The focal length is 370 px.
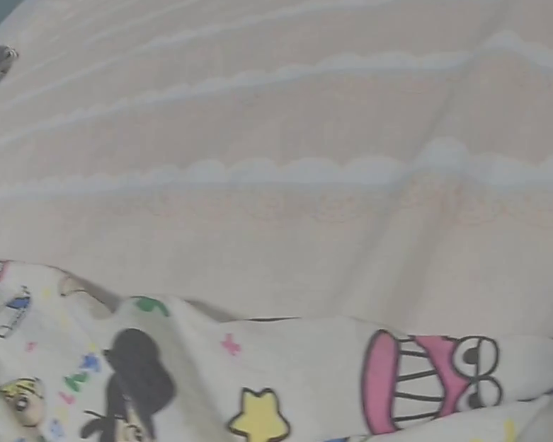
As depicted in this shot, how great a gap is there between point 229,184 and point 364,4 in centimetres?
16.2

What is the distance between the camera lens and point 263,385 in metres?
0.111

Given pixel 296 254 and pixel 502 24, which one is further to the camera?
pixel 502 24

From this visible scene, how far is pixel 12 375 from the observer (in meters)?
0.157

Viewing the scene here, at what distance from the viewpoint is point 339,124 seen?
0.177 meters

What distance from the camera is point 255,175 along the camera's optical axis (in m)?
0.177

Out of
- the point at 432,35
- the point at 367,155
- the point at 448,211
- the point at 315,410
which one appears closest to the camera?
the point at 315,410

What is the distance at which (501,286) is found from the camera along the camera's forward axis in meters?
0.108

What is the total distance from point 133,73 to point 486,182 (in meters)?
0.285

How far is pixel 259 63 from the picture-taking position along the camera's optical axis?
23.4 cm

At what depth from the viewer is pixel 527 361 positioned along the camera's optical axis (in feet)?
0.305

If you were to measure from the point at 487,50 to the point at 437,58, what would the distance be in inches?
1.00

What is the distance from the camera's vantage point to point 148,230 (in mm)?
183

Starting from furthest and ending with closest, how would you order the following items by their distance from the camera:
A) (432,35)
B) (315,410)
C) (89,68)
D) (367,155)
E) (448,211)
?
(89,68), (432,35), (367,155), (448,211), (315,410)

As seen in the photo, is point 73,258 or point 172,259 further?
point 73,258

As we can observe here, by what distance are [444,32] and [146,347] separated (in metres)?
0.217

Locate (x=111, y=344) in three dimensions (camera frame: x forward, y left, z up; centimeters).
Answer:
(12.3, 6.2, -4.4)

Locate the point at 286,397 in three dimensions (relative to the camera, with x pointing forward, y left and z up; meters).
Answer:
(0.107, -0.004, -0.055)

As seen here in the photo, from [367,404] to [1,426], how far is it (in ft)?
0.562

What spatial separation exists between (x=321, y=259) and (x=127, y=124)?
0.189 meters

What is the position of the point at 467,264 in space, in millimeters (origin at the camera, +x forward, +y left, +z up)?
(116, -64, -13)

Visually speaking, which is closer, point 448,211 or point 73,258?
point 448,211

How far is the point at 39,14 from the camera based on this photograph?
0.751 meters
